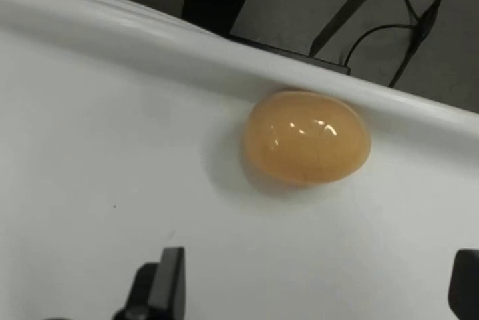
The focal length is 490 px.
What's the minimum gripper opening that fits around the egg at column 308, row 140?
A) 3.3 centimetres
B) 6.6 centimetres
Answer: B)
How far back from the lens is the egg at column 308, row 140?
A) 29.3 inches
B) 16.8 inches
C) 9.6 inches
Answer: C)
